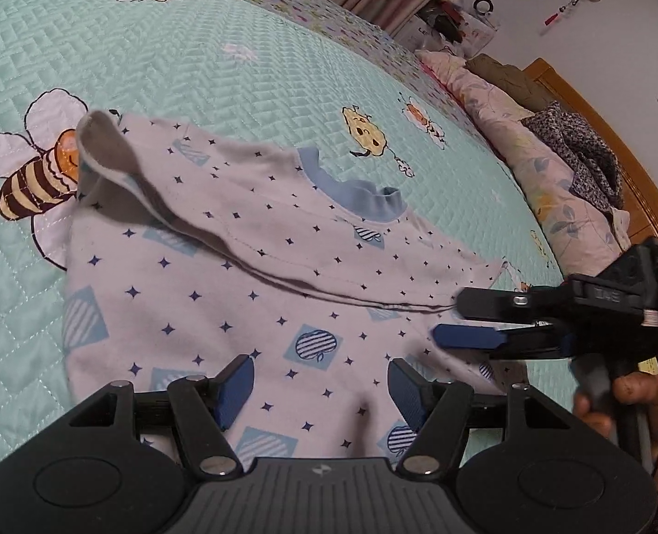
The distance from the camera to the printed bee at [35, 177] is 132 mm.
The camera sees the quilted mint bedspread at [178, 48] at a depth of 279 mm.
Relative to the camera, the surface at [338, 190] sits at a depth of 279 mm.
